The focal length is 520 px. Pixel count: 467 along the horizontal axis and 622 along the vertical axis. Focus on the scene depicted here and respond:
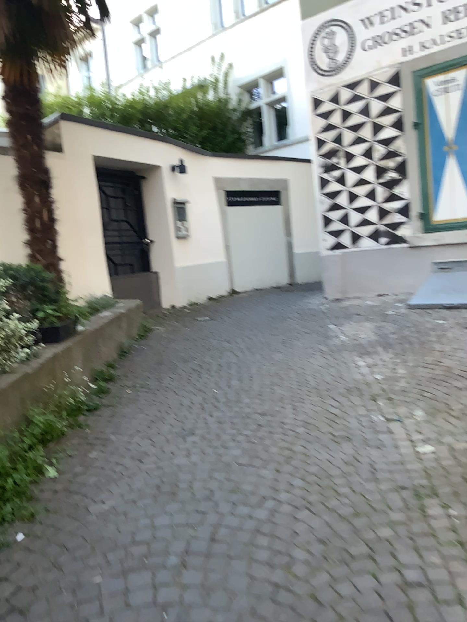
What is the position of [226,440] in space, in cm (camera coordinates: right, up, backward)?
(-3, -75, -286)

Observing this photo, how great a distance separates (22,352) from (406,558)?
8.03 feet

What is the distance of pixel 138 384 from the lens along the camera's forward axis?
4020 mm

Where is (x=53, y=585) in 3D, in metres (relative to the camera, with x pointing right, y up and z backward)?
(-0.61, -0.97, -1.79)

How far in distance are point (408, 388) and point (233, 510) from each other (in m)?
1.78

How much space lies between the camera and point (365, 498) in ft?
7.27

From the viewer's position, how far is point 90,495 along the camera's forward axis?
2365 mm

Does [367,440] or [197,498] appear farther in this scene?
[367,440]

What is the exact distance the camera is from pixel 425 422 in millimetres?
2920

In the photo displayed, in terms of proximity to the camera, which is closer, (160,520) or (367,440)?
(160,520)

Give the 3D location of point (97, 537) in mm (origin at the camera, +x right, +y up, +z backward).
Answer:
(-532, -918, -2047)

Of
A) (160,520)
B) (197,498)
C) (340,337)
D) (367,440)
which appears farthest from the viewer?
(340,337)

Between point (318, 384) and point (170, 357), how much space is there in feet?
5.34

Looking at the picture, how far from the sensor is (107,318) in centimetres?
488

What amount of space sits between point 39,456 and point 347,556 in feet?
5.22

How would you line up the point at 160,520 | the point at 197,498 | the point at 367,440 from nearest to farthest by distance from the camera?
the point at 160,520
the point at 197,498
the point at 367,440

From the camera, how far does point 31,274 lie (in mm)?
3924

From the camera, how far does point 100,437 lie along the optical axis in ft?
9.84

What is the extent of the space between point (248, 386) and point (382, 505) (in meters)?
1.71

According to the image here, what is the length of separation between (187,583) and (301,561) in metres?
0.41

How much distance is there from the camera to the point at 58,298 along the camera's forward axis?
395cm

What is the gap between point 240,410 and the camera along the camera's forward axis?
129 inches
